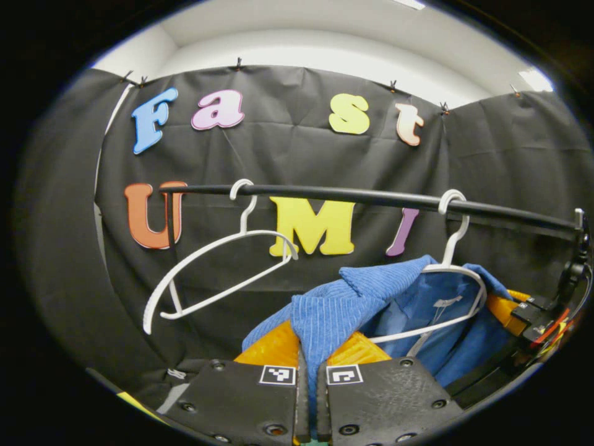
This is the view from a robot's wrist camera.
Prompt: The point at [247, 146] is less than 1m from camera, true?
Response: Yes

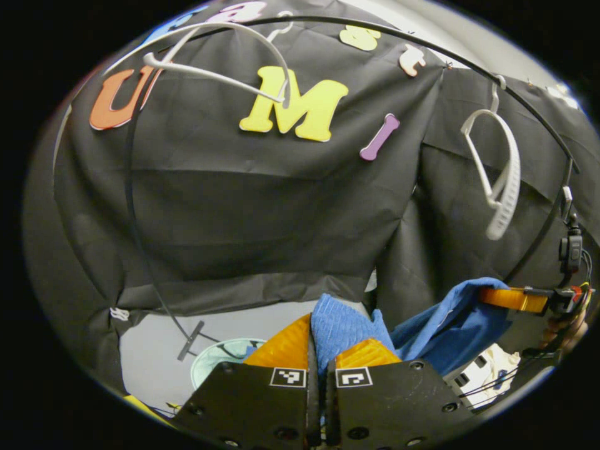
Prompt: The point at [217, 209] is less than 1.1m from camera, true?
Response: Yes

